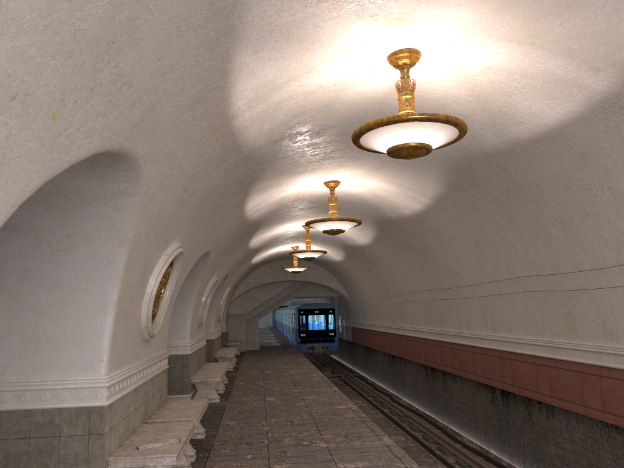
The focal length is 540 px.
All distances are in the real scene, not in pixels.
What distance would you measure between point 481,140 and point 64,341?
4.99 metres

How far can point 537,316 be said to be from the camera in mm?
8123

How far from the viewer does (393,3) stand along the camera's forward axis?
157 inches

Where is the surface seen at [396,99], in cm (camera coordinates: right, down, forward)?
(92, -147, 588)

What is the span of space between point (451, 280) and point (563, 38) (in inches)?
292

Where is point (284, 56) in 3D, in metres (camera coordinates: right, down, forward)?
(-0.21, -1.40, 4.27)

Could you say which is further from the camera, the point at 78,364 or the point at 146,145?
the point at 78,364

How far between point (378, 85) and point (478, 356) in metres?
6.78

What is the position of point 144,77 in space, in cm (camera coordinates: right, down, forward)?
(-96, -90, 310)

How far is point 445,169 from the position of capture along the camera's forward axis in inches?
304

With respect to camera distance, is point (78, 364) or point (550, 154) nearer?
point (78, 364)

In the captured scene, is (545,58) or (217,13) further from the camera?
(545,58)

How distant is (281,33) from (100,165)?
1.62 metres

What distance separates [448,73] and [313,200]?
6167 millimetres

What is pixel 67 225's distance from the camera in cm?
454

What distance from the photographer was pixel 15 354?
15.8 feet

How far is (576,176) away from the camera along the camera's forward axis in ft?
19.3

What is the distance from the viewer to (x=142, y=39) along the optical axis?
279 centimetres

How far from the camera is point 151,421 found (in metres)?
6.48

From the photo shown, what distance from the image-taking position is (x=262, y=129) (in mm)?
5707

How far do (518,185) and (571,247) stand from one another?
3.33 feet

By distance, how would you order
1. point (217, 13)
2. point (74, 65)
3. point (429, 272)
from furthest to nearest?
point (429, 272) → point (217, 13) → point (74, 65)

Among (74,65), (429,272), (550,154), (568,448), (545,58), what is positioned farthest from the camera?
(429,272)
